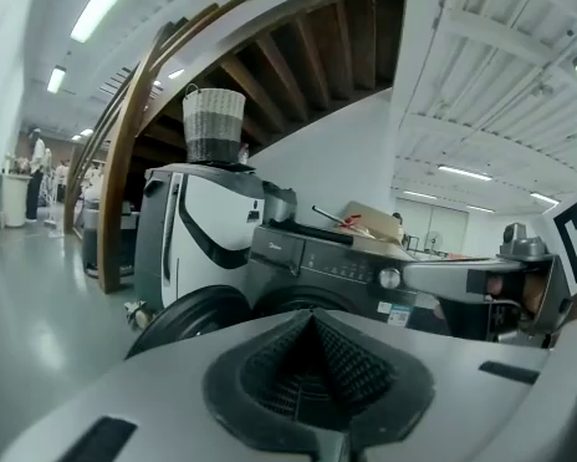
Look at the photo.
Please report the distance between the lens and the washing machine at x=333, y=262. 0.58 m or so.
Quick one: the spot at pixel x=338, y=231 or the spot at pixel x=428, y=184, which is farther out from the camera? The spot at pixel x=428, y=184 is further away.
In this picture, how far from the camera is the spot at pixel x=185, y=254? Around 0.89 m.
